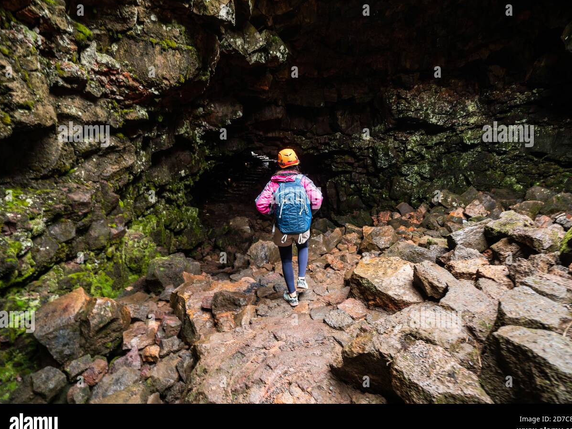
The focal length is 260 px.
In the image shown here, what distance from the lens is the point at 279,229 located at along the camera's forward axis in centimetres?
370

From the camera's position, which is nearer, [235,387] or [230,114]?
[235,387]

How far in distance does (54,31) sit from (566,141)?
13535 mm

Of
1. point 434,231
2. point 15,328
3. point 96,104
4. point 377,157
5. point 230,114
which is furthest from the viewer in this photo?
point 377,157

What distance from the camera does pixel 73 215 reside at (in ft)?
14.5

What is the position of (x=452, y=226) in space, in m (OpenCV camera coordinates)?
(4.48, 0.33, 6.72)

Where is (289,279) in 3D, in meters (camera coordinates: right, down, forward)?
(0.06, 0.99, 3.86)

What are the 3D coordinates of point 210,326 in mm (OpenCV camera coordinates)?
(-1101, 1660, 3810)

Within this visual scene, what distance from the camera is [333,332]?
10.1 feet

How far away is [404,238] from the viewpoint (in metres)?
6.67

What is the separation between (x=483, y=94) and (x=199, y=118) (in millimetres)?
10012

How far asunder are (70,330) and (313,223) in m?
8.13

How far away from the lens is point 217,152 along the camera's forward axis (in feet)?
32.4

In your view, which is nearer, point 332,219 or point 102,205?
point 102,205

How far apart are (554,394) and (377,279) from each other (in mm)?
2230

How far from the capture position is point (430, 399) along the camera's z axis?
4.89ft

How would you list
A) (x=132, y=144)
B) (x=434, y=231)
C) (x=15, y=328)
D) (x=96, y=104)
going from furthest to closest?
1. (x=434, y=231)
2. (x=132, y=144)
3. (x=96, y=104)
4. (x=15, y=328)

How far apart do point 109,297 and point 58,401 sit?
1.88 m

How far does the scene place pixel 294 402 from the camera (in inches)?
83.2

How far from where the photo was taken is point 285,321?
3513 millimetres

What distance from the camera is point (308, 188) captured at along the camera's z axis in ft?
12.1

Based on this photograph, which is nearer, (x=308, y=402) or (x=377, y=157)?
(x=308, y=402)

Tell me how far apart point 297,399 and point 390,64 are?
426 inches
